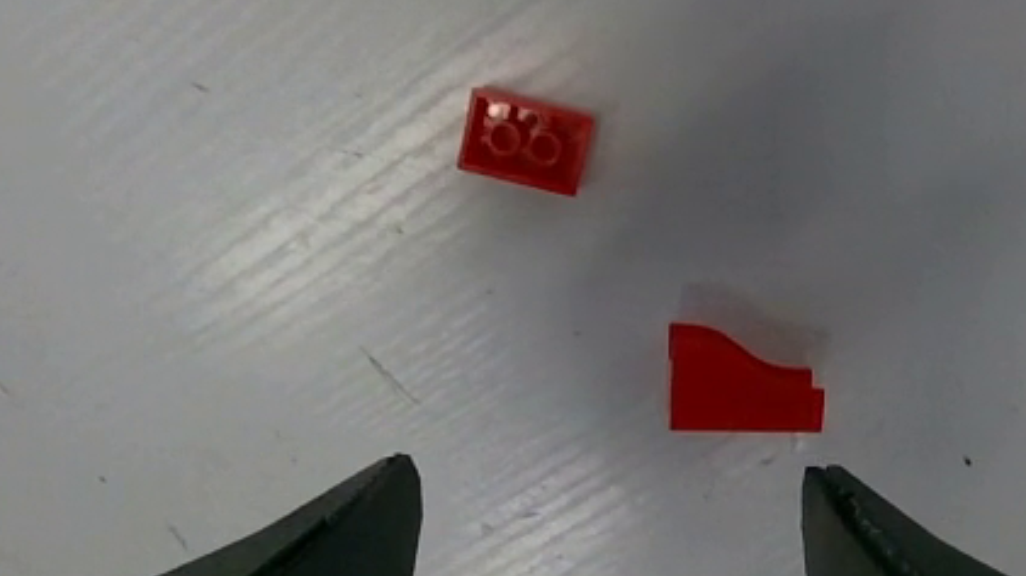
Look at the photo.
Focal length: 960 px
<question>If a vertical line is drawn on the image halfway between the small red block at pixel (528, 142) and the small red curved lego at pixel (728, 390), is the small red block at pixel (528, 142) to its right or left?</question>
<answer>left</answer>
<question>With the camera turned upside down around its lens axis, which side of the small red block at pixel (528, 142) would the small red curved lego at pixel (728, 390) be on, left or right?</question>
<answer>left</answer>
